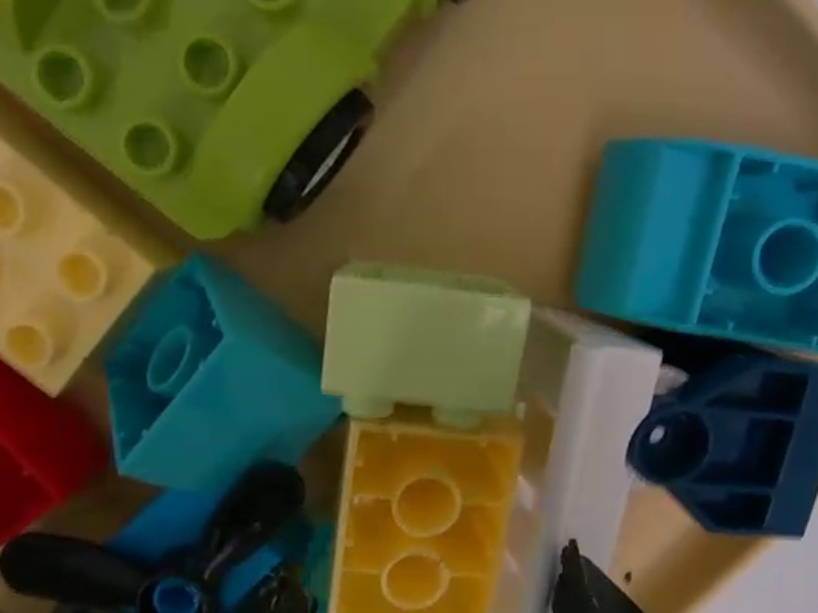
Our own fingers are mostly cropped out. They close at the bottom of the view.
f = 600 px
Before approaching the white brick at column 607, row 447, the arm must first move 1.2 inches to the right and 0.8 inches up.
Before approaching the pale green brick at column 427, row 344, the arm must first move 0.0 inches to the right and 1.4 inches up.
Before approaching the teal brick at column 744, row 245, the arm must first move 2.4 inches to the right and 1.8 inches up.
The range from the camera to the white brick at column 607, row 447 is 3.8 inches.
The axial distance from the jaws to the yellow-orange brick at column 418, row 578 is 0.4 inches.
